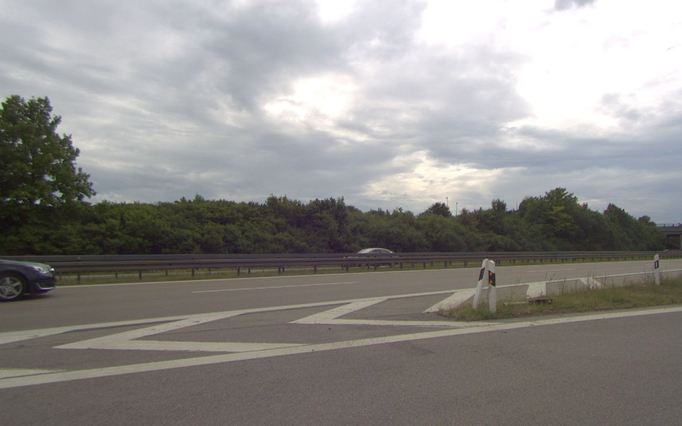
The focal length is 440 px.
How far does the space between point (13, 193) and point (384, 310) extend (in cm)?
2988

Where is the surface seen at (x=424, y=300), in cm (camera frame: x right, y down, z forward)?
(194, 198, 1030)

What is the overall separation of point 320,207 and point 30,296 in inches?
1517

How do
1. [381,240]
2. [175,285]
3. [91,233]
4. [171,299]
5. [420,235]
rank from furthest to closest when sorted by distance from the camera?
1. [420,235]
2. [381,240]
3. [91,233]
4. [175,285]
5. [171,299]

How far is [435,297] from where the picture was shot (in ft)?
35.3

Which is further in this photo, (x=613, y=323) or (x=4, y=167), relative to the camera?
(x=4, y=167)

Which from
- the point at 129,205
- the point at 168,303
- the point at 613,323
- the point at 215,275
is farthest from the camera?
the point at 129,205

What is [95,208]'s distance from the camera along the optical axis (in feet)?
113

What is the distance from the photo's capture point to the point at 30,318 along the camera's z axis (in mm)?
7408

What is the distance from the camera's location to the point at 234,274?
17.2m

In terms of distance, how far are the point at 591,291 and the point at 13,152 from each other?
112 ft

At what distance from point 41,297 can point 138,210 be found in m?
26.3

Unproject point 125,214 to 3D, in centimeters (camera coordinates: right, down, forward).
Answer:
(-1696, 12, 3430)

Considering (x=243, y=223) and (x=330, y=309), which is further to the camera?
(x=243, y=223)

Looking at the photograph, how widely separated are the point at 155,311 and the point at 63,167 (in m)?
33.5

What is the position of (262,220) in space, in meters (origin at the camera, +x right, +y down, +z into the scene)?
(-7.56, 0.74, 42.22)

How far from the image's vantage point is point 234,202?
141ft

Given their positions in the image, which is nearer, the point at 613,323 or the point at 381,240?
the point at 613,323

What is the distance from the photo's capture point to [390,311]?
338 inches

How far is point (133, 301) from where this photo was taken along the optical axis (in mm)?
9350

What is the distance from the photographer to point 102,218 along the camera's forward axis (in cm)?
3482

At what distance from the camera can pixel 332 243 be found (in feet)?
152

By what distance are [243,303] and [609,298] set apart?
8587mm
